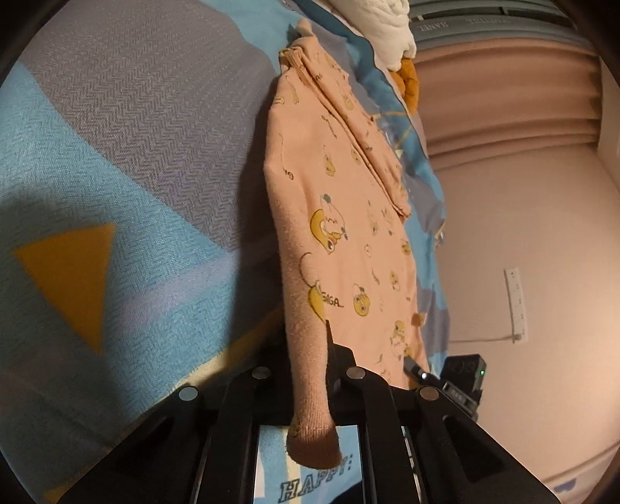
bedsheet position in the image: x=116, y=155
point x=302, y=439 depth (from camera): 6 centimetres
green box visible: NO
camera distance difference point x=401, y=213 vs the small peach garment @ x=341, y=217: 21 centimetres
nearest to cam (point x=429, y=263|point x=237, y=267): Point x=237, y=267
